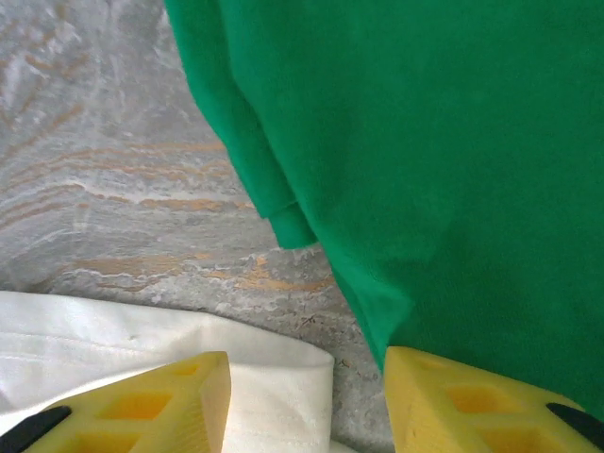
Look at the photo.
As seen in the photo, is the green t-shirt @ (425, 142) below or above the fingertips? The green t-shirt @ (425, 142) appears above the fingertips in the photo.
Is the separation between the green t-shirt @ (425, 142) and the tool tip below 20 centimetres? Yep.
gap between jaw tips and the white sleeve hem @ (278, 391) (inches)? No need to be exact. About 1 inch straight-line.
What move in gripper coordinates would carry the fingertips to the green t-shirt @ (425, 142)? It's 2.4 centimetres right, 5.5 centimetres up and 0.6 centimetres forward.
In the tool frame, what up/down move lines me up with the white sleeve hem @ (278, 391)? You'd move 2.4 centimetres down.
